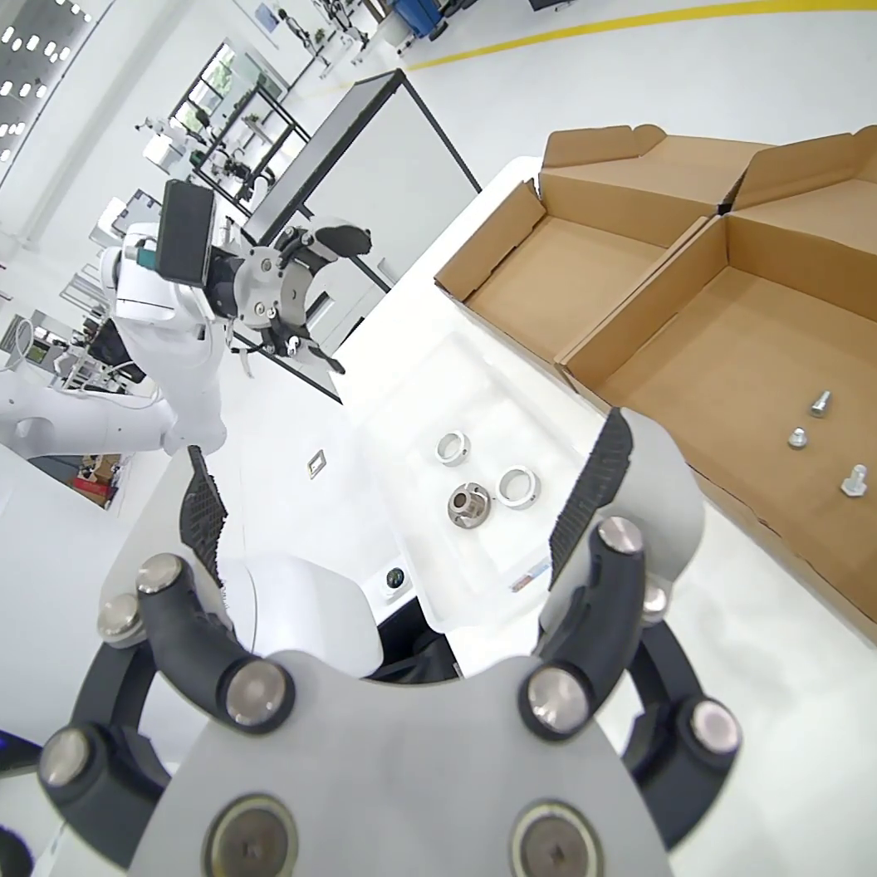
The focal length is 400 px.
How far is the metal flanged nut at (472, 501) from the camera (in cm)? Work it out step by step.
Physical size ~ 5.6 cm
Opposite edges: (452, 522), (485, 489)
Apparent size = sqrt((485 - 452)**2 + (522 - 489)**2) = 47 px
Depth = focal length * physical size / apparent size = 400 * 5.6 / 47 = 47.7 cm
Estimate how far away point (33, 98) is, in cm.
428.5
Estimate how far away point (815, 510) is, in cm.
27.6
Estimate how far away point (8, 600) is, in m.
0.293
